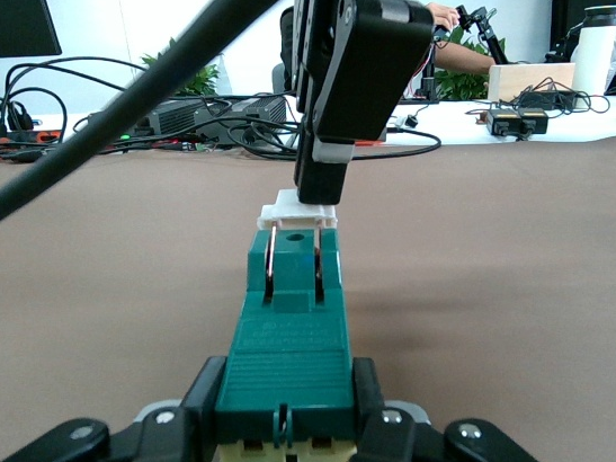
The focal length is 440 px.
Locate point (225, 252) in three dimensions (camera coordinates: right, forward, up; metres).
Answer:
(-0.058, 0.313, -0.016)

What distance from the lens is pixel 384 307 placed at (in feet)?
0.773

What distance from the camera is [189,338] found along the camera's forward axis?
21.8 centimetres

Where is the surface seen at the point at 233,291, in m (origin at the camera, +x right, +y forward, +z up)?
(-0.044, 0.261, -0.036)

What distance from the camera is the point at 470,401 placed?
168 mm

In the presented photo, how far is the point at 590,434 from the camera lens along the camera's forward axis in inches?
5.87

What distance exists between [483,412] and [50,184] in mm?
163

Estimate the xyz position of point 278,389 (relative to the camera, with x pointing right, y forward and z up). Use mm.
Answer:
(-9, 138, -50)

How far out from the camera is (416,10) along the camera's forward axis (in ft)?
0.493

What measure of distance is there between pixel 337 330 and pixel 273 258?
4.7cm

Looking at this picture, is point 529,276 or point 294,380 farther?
point 529,276

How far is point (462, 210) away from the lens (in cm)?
36.9

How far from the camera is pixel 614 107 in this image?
0.983 meters

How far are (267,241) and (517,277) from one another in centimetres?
15.5

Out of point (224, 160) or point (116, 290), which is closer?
point (116, 290)

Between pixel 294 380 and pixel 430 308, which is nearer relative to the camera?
pixel 294 380

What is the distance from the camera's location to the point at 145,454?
9.6 cm

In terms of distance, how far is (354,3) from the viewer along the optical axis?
0.481 feet

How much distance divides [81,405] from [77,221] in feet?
0.829

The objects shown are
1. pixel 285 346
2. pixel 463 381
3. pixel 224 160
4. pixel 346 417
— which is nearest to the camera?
pixel 346 417

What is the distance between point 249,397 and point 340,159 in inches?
4.58

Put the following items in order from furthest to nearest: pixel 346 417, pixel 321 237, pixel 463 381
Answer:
pixel 321 237 > pixel 463 381 > pixel 346 417

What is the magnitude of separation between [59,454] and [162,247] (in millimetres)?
236
